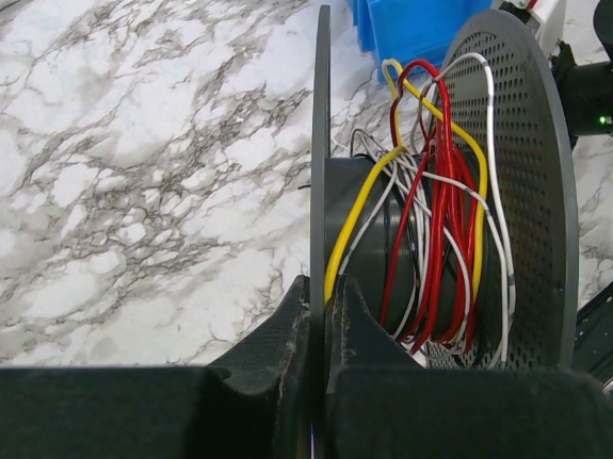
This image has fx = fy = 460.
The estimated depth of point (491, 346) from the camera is 14.1 cm.
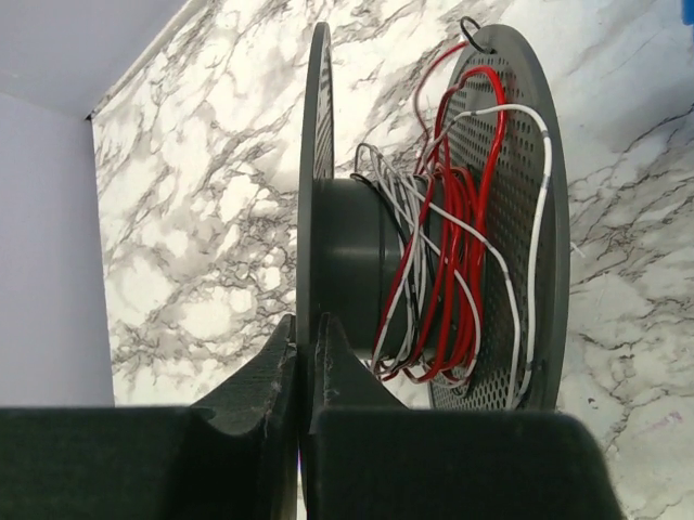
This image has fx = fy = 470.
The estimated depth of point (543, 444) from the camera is 3.3 cm.
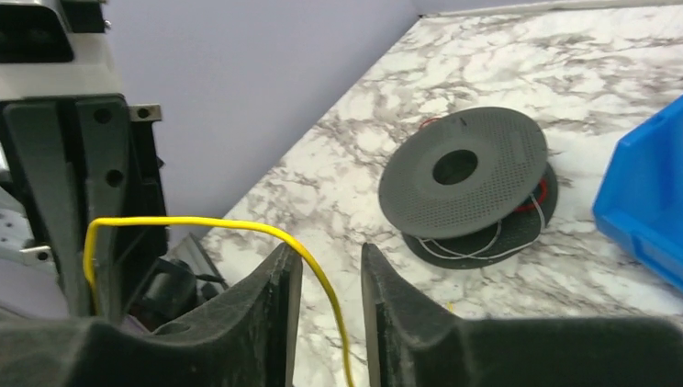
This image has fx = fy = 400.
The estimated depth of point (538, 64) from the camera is 60.2 cm.
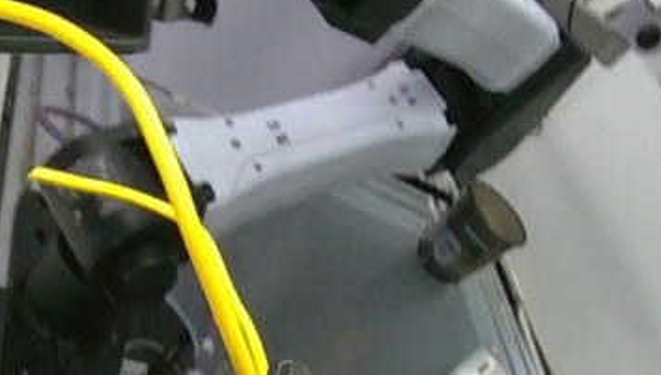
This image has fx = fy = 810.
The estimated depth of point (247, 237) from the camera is 70.4 cm.
